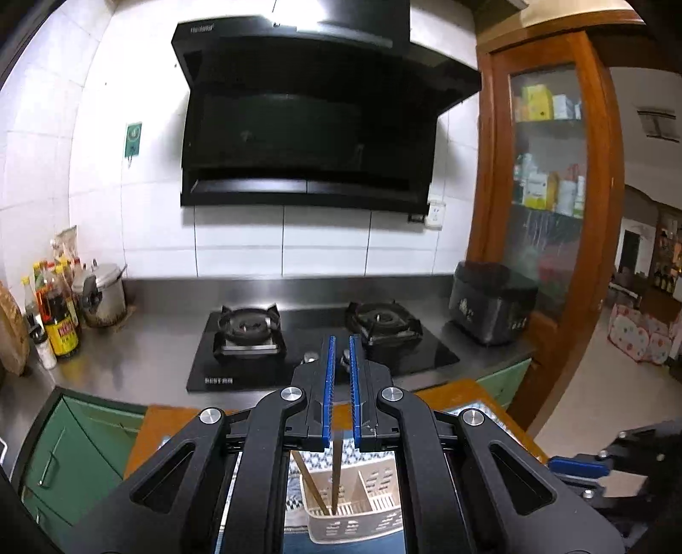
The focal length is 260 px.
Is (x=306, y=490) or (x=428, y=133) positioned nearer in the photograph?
(x=306, y=490)

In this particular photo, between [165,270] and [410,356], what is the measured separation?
0.91 meters

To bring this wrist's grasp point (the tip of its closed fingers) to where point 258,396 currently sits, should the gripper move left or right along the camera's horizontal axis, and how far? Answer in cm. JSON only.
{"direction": "left", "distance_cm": 18.9}

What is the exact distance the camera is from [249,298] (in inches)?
36.40

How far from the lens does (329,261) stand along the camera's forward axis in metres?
1.00

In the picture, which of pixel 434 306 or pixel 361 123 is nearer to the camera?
pixel 361 123

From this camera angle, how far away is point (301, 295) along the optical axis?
0.98m

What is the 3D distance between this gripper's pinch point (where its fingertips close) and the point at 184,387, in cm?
57.1

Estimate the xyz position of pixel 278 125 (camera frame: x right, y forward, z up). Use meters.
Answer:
(-0.205, 0.710, 0.469)

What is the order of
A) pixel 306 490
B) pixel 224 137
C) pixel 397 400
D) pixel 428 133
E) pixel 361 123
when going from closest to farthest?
pixel 397 400
pixel 306 490
pixel 224 137
pixel 361 123
pixel 428 133

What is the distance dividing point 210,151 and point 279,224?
1.166 ft

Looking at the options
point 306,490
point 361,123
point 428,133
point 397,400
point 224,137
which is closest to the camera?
point 397,400

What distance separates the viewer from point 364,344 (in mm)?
775

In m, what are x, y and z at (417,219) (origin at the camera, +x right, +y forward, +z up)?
(0.303, 1.038, 0.233)

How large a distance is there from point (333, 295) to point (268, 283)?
9.88 inches

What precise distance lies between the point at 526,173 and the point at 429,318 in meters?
0.75

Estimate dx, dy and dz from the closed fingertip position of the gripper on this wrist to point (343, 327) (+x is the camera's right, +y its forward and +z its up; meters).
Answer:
(0.000, 0.734, -0.136)

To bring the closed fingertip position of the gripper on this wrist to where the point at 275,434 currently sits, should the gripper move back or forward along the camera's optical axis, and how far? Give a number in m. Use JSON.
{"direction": "back", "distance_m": 0.070}

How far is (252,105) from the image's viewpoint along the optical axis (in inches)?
26.03

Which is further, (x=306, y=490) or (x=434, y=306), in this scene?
(x=434, y=306)

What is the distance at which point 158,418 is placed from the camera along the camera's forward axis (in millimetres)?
374

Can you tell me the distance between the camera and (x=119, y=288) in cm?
68.0

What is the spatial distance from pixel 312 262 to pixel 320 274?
0.186ft

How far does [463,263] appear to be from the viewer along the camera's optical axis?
90.2cm

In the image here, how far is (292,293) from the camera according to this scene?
96.6cm

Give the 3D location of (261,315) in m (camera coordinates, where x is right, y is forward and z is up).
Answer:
(-0.254, 0.780, -0.124)
